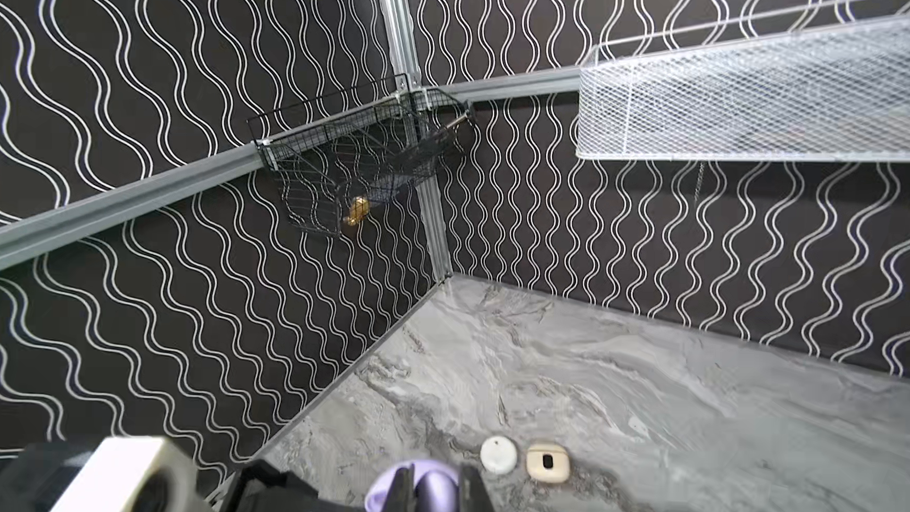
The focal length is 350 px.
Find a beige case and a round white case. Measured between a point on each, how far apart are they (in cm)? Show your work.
Beige case: pixel (546, 462), depth ≈ 45.6 cm
Round white case: pixel (499, 454), depth ≈ 47.2 cm
Difference across the image ≈ 5.8 cm
Depth difference = 47.2 − 45.6 = 1.6 cm
Straight-line distance = √(difference across the image² + depth difference²) = √(5.8² + 1.6²) = 6.0 cm
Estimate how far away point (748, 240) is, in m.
0.54
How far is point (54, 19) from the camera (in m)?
0.34
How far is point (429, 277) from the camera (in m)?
0.93
